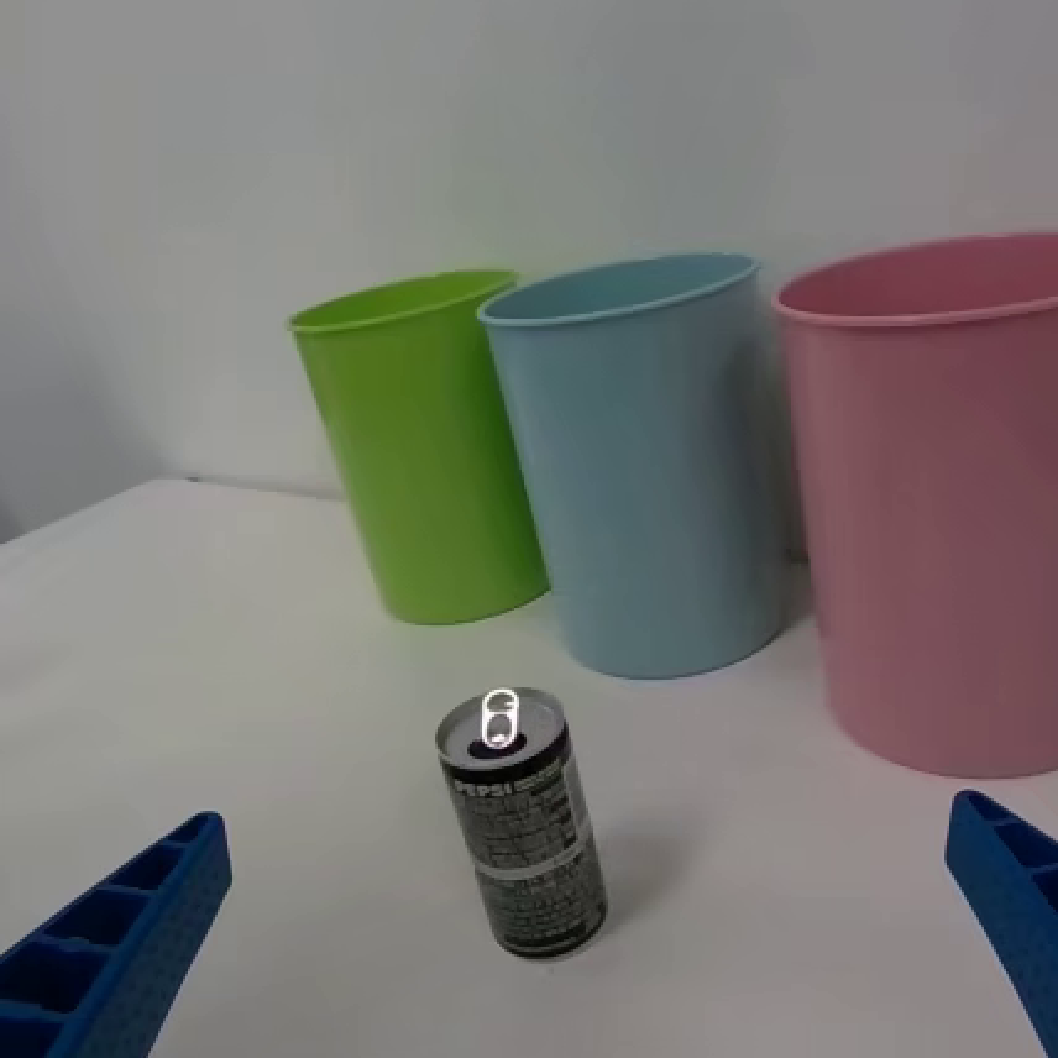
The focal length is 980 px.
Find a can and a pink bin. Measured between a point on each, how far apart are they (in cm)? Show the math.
Can: at (525, 824), depth ≈ 37.4 cm
Pink bin: at (977, 498), depth ≈ 39.6 cm
Difference across the image ≈ 22.3 cm
Depth difference = 39.6 − 37.4 = 2.2 cm
Total distance = √(difference across the image² + depth difference²) = √(22.3² + 2.2²) = 22.4 cm
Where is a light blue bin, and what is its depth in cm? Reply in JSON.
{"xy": [651, 463], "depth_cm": 52.6}
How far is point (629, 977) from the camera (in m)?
0.389
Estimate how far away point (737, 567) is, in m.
0.564
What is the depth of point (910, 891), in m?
0.402
